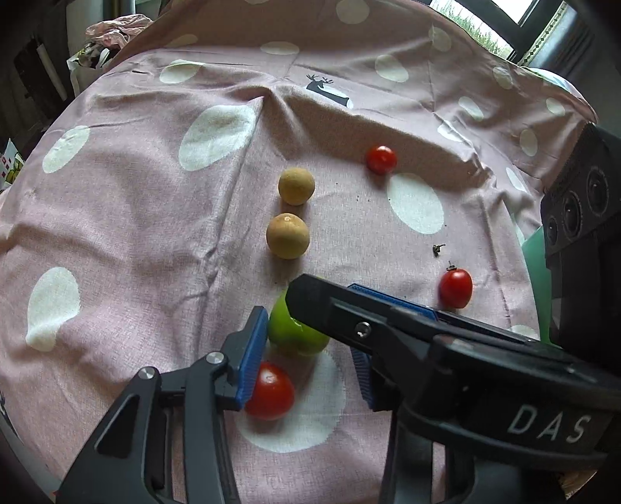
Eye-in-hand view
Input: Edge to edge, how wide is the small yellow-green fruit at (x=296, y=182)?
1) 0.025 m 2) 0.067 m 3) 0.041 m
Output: 1
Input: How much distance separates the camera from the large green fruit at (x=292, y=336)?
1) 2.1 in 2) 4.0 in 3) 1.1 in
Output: 2
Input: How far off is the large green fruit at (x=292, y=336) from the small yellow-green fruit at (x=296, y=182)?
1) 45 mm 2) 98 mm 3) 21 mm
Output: 2
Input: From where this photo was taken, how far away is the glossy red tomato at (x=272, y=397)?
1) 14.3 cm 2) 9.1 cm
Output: 2
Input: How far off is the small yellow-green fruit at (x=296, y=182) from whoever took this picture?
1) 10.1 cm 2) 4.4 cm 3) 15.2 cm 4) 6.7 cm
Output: 3
